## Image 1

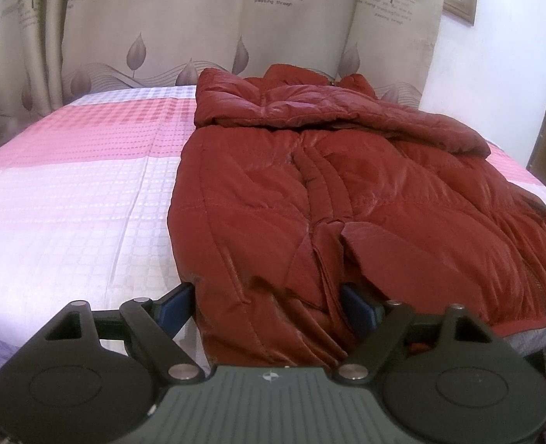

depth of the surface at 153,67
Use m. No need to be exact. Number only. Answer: 0.59
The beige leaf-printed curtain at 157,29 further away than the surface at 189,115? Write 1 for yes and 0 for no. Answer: 1
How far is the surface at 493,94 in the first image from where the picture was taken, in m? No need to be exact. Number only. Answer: 0.67
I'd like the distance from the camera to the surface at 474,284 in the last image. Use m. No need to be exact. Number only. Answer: 0.14
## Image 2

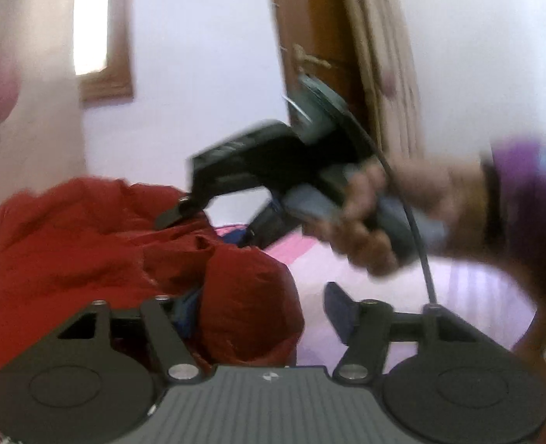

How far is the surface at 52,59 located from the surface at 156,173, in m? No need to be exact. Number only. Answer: 0.33
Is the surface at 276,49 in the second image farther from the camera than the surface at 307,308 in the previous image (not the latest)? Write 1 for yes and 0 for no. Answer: 1
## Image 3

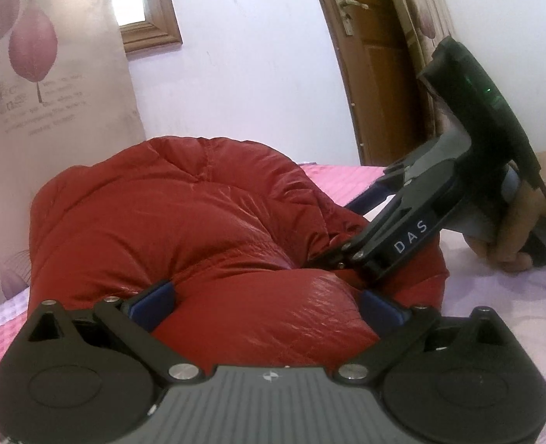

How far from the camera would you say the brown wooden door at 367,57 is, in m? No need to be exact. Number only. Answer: 0.90
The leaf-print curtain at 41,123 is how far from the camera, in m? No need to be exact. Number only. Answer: 0.34
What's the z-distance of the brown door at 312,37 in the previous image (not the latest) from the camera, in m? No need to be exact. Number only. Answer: 0.96
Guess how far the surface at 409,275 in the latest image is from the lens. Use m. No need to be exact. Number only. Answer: 0.16
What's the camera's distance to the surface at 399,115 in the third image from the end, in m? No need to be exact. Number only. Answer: 0.38
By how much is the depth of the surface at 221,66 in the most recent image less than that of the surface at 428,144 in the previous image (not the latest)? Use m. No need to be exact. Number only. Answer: 0.87
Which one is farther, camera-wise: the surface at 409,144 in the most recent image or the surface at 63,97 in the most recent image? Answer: surface at 409,144 in the most recent image
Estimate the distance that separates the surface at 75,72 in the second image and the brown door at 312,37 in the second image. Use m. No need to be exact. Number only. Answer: 0.87
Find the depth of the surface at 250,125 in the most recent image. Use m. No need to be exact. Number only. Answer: 0.64
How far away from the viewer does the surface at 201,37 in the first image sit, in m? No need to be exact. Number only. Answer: 0.56
